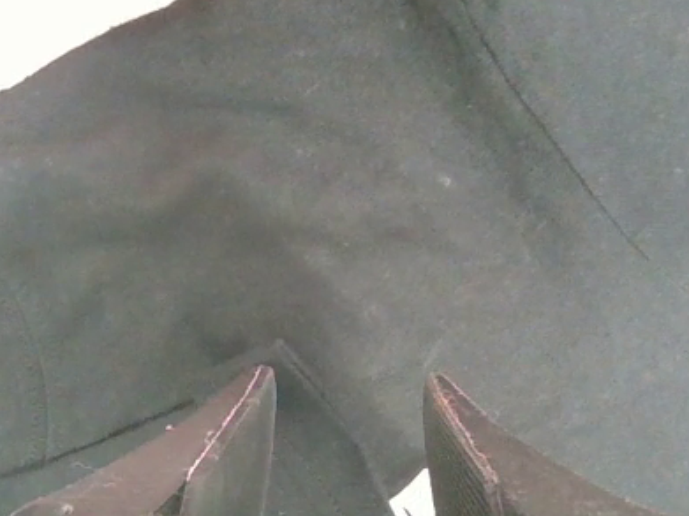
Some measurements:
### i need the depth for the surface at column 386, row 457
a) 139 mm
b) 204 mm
b

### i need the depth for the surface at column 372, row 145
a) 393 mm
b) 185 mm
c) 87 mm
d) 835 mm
b

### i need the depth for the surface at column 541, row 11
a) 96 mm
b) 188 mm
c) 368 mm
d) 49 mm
b

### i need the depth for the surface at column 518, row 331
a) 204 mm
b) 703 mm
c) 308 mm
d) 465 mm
a

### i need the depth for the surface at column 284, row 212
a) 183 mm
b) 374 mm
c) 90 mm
a

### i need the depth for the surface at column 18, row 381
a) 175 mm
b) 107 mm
a

